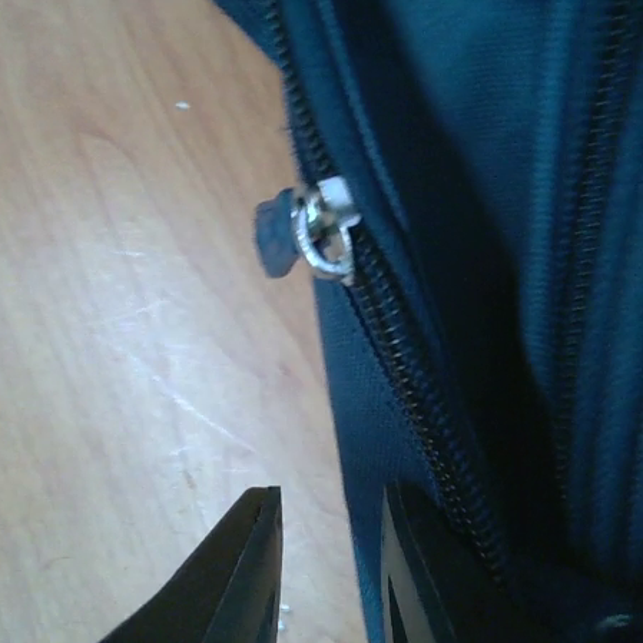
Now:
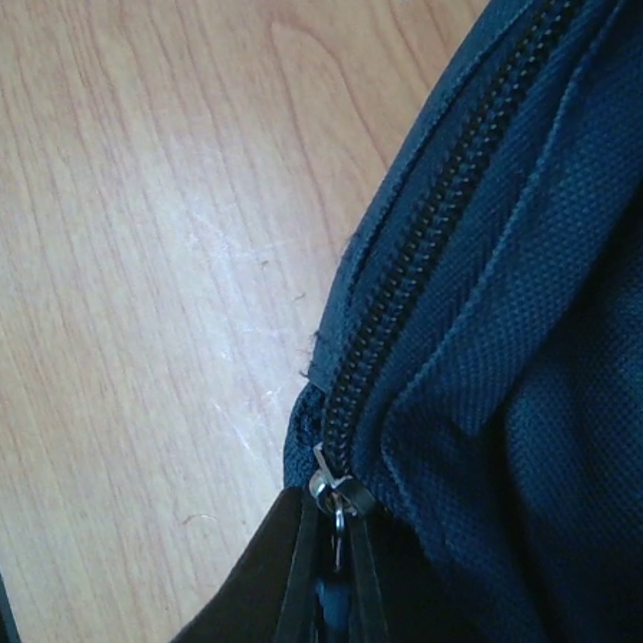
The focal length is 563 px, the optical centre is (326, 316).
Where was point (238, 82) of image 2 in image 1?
[57, 183]
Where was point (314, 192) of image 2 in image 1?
[126, 270]
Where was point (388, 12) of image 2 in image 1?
[170, 122]
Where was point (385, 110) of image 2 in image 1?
[175, 200]
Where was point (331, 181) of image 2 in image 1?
[139, 259]
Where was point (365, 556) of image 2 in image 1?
on the gripper
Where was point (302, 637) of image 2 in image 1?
on the gripper
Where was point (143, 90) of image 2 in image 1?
out of view
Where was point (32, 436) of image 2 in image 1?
out of view
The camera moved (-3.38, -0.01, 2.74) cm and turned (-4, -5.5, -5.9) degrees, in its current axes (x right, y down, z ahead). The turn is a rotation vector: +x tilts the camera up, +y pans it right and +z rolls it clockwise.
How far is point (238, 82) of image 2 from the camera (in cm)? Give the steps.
Match in image 1: (57, 183)
Lens distortion: small
With the camera's turn undone = (57, 183) rotated by (4, 5.5, 5.9) degrees = (132, 123)
Shift in x = 132 − 238 = -106 px
Pixels from centre = 132 − 326 = -194 px
Depth = (focal length × move right − pixels from centre × move ahead) / shift = (563 × (-3.38) − (-194) × 2.74) / (-106) = (-1902.94 − (-531.56)) / (-106) = -1371.38 / (-106) = 12.9 cm
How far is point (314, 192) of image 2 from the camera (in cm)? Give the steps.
Match in image 1: (126, 270)
Lens distortion: small
With the camera's turn undone = (126, 270) rotated by (4, 5.5, 5.9) degrees = (191, 215)
Shift in x = 191 − 314 = -123 px
Pixels from centre = 191 − 326 = -135 px
Depth = (focal length × move right − pixels from centre × move ahead) / shift = (563 × (-3.38) − (-135) × 2.74) / (-123) = (-1902.94 − (-369.9)) / (-123) = -1533.04 / (-123) = 12.5 cm
